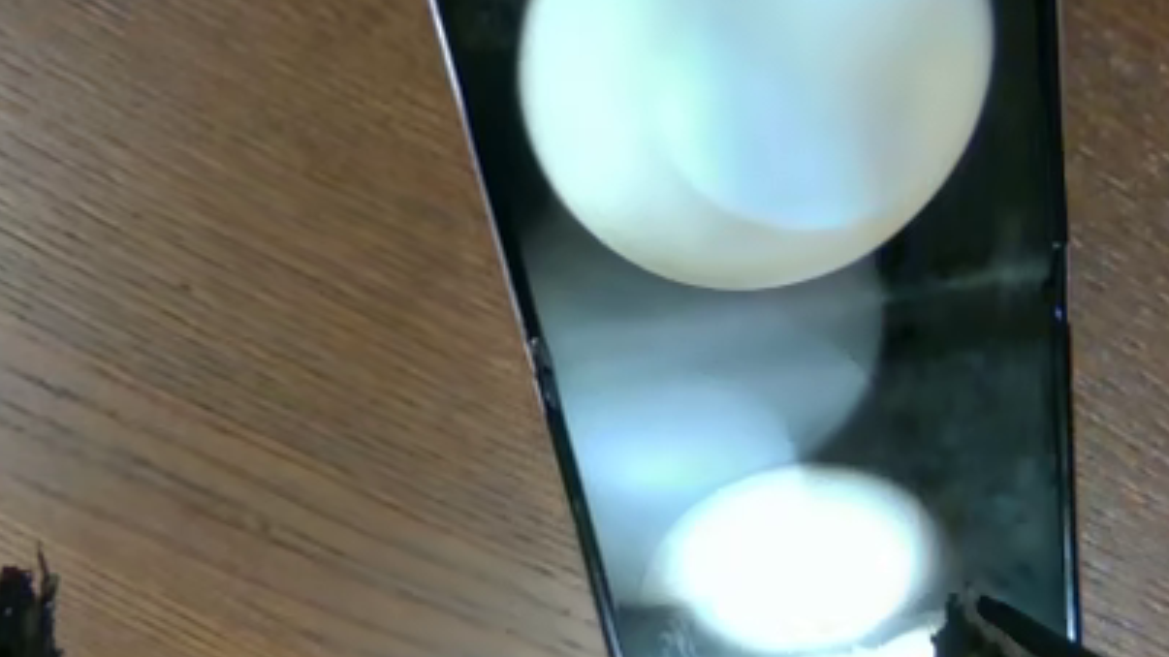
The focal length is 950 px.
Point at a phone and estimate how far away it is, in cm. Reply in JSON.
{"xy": [801, 219], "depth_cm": 12.4}
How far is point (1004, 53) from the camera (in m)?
0.113
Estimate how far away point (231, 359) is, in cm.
15.1
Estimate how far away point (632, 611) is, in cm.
15.1
